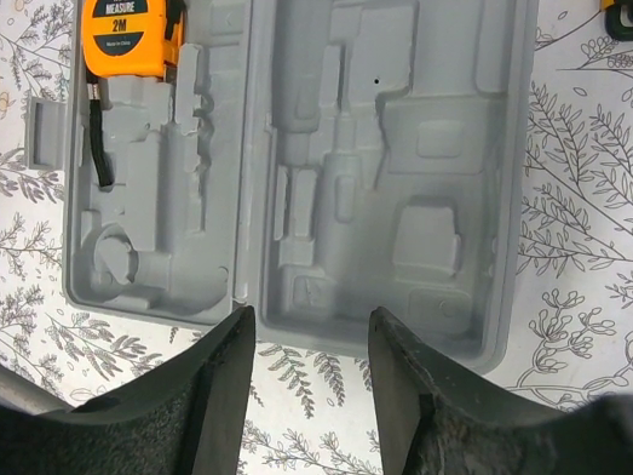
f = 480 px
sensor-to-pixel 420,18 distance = 21.7 centimetres
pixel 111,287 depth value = 28.2 centimetres
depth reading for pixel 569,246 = 20.2 centimetres
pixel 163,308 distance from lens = 26.3 centimetres
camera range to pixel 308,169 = 23.0 centimetres
